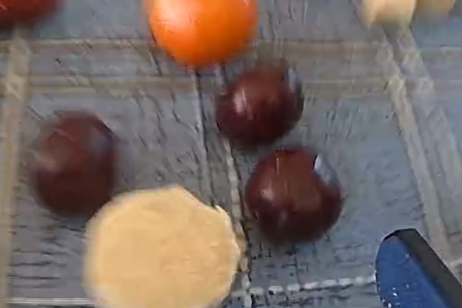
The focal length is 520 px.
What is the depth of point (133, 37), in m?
0.191
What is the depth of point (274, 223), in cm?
13.8
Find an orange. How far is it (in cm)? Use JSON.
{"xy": [197, 1], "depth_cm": 16.6}
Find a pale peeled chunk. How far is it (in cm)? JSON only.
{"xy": [160, 261], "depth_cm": 11.3}
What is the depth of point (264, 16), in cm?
20.4
